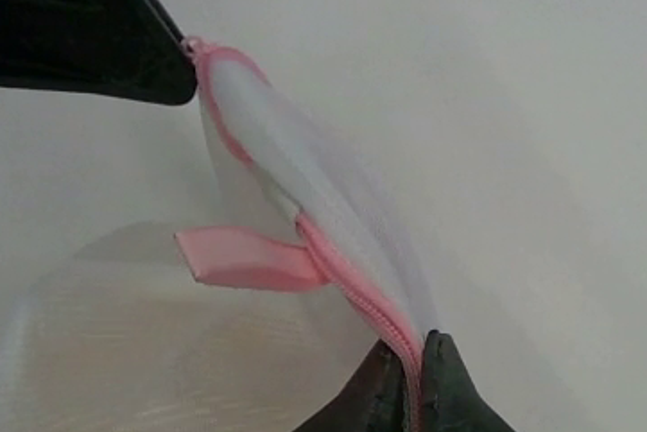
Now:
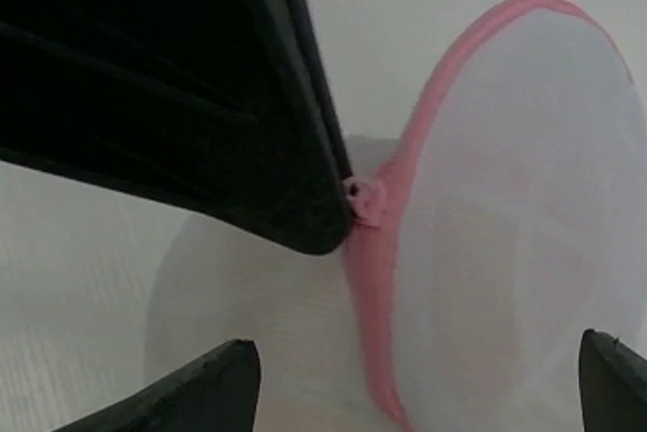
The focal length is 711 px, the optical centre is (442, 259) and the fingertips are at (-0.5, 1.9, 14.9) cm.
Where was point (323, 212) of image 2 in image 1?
[174, 67]
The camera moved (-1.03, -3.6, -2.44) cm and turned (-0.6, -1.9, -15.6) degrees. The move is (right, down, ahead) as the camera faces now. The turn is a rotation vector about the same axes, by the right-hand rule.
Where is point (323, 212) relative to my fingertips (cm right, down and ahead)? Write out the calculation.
Match in image 1: (174, 67)
Lens distortion: small
Corrected for the turn = (174, 67) rotated by (0.6, 1.9, 15.6) degrees = (261, 0)
Parallax in y = 0 - 212 = -212 px
Pixels from centre = 0 - 259 = -259 px
Depth = (focal length * move down - pixels from centre * move ahead) / parallax = (711 * (-3.6) - (-259) * (-2.44)) / (-212) = (-2559.6 - 631.96) / (-212) = -3191.56 / (-212) = 15.1 cm
Right of the camera = (x - centre x) * depth / focal length = (323 - 442) * 15.1 / 711 = -2.5 cm
Down from the camera = (y - centre y) * depth / focal length = (212 - 259) * 15.1 / 711 = -1.0 cm
Offset = (right, down, depth) - fingertips = (-2.5, -1.0, 15.1) - (-0.5, 1.9, 14.9) = (-2.0, -2.9, 0.2) cm
Between the fingers? no
